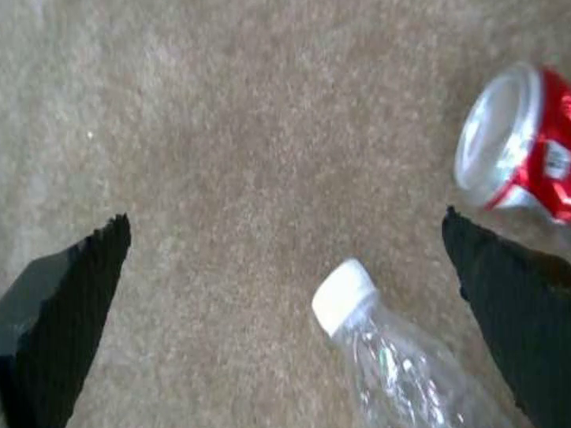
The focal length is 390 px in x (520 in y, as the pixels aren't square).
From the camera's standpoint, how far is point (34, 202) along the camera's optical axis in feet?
1.040

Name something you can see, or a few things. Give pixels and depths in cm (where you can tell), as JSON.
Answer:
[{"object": "crushed red can", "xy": [548, 150], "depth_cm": 18.6}, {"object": "plastic bottle", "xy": [407, 387]}]

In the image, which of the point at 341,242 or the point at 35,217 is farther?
the point at 35,217

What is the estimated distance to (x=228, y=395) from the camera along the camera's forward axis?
0.249 m

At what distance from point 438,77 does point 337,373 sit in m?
0.147

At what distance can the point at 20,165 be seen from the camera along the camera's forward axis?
327 mm

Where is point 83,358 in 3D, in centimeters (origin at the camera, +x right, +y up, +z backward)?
(-5.1, -2.7, -9.2)

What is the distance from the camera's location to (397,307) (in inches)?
9.08

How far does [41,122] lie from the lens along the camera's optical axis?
0.327 metres

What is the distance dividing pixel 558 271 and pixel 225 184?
0.679 feet

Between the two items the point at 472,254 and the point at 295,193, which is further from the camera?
the point at 295,193

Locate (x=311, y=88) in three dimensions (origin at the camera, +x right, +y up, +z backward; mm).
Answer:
(17, 63, -262)

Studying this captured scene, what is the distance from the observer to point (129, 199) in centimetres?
29.0

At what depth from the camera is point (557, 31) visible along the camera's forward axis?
0.228 m

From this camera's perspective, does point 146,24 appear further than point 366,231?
Yes

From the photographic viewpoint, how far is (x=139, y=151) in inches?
11.53

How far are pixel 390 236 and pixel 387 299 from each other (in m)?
0.028

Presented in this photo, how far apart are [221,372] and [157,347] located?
0.170ft
